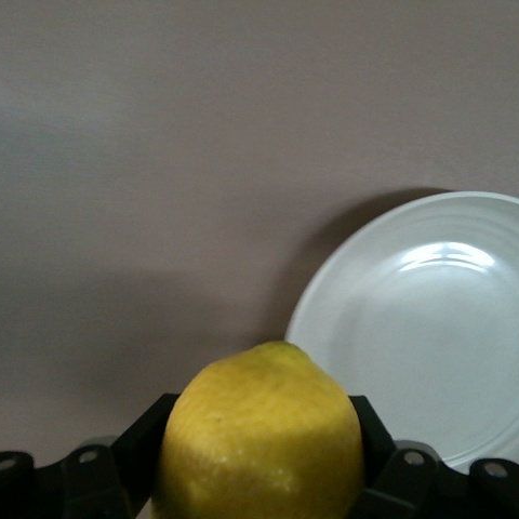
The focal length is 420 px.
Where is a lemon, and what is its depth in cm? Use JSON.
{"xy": [262, 442], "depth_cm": 10.6}
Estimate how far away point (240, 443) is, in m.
0.10
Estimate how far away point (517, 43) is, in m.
0.23
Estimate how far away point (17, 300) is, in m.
0.22
